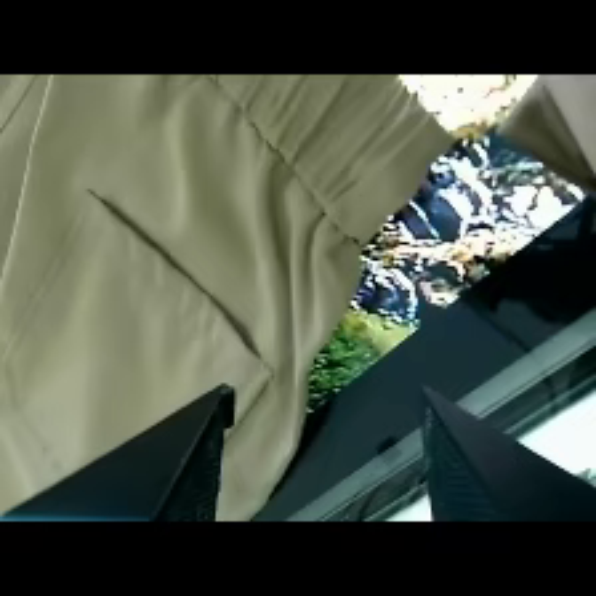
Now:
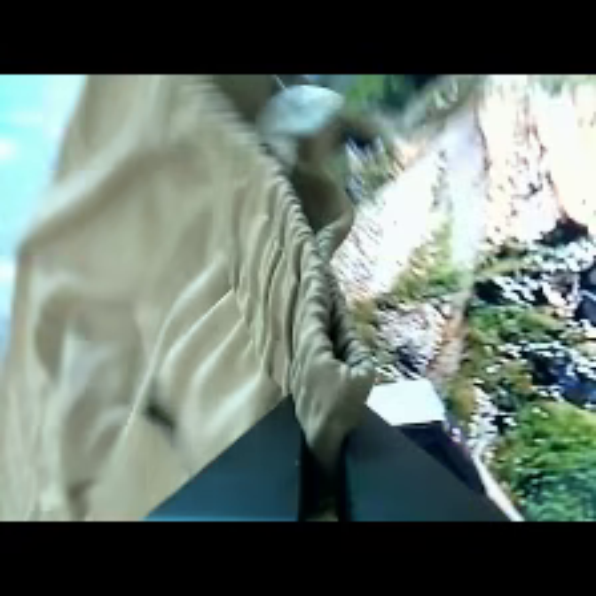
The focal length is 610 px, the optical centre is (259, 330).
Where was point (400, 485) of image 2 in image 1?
on the gripper
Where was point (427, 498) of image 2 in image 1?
on the gripper
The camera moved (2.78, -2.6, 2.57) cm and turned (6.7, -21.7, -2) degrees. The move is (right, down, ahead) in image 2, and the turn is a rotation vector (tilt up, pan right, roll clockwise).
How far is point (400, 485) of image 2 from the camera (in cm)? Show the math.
Match in image 1: it moves with the camera, so can't triangulate
Estimated depth: about 10.8 cm
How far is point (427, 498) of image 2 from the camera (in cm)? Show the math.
Match in image 1: it moves with the camera, so can't triangulate
Estimated depth: about 10.3 cm
